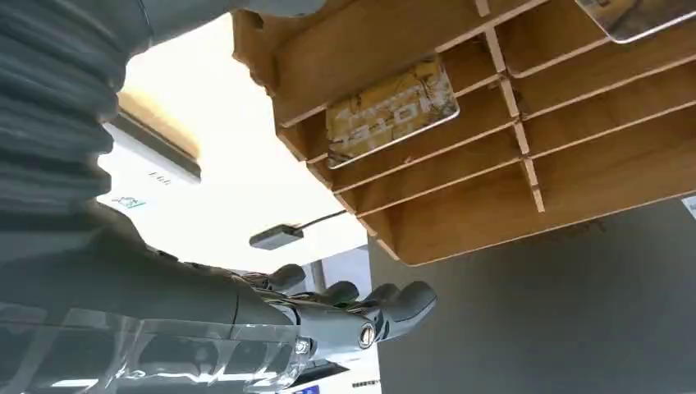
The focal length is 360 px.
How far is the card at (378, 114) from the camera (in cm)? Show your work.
Physical size ≈ 5.4 cm
Edge pixels: (327, 136), (450, 84)
Size in pixels = √((450 - 327)² + (136 - 84)²) = 134 px
Depth = focal length · physical size / size in pixels = 360 · 5.4 / 134 = 14.5 cm
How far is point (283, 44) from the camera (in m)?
0.191
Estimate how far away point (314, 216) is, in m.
0.514
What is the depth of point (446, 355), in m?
0.300
